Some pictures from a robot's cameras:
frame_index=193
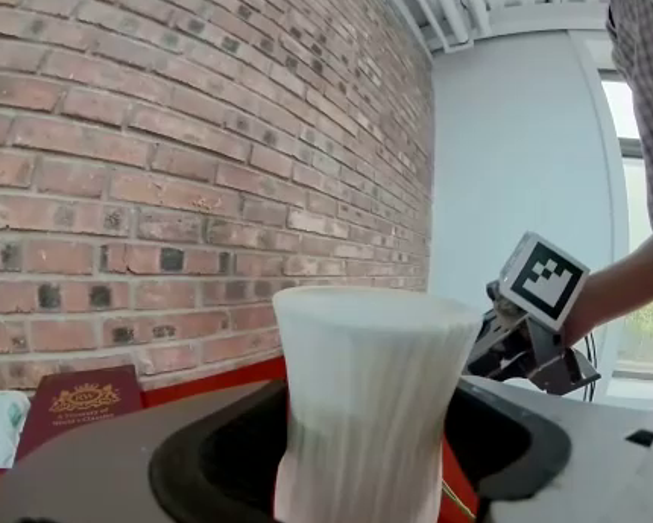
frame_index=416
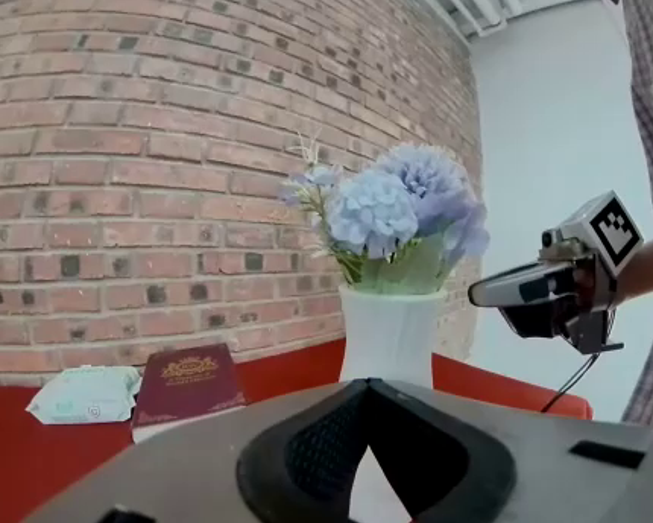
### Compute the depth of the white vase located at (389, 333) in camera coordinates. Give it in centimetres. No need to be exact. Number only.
13

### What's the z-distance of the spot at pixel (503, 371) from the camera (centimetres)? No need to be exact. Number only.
108

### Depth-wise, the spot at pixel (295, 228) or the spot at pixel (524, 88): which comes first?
spot at pixel (295, 228)

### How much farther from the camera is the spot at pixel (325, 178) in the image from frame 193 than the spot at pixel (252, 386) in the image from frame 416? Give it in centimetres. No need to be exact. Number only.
24

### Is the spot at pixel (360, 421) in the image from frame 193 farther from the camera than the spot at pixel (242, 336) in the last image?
No.

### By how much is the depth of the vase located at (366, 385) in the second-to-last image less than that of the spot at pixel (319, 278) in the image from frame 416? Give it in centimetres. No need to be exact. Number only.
54

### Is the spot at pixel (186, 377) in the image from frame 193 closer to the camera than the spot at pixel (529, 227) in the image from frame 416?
Yes.

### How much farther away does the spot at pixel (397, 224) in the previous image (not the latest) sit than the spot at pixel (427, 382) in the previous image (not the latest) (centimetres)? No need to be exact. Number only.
91

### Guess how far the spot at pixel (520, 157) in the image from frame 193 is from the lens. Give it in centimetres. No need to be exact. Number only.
101

